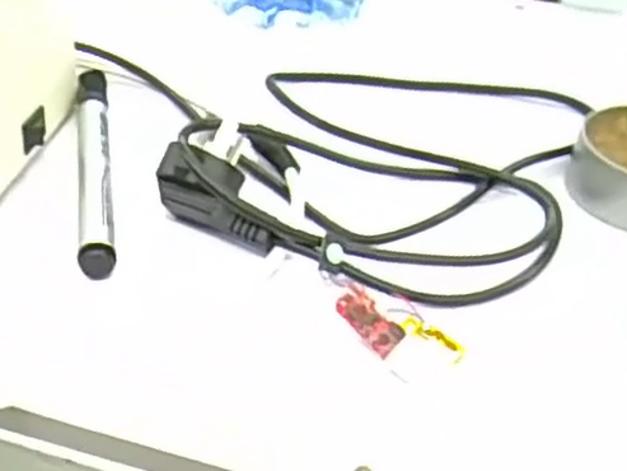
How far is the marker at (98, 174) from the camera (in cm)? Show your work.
Opposite edges: (95, 69), (97, 279)
Physical size across the view ≈ 9.4 cm
Size in pixels = √((97 − 95)² + (279 − 69)²) = 210 px
Focal length ≈ 840 px
Distance = focal length × physical size ÷ size in pixels = 840 × 9.4 ÷ 210 = 37.6 cm
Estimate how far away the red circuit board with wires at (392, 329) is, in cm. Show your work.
Opposite edges: (335, 300), (459, 362)
Physical size across the view ≈ 4.9 cm
Size in pixels = √((459 − 335)² + (362 − 300)²) = 139 px
Distance = focal length × physical size ÷ size in pixels = 840 × 4.9 ÷ 139 = 29.6 cm
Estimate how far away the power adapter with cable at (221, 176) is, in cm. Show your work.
Opposite edges: (74, 46), (576, 99)
Physical size across the view ≈ 23.2 cm
Size in pixels = √((576 − 74)² + (99 − 46)²) = 505 px
Distance = focal length × physical size ÷ size in pixels = 840 × 23.2 ÷ 505 = 38.6 cm
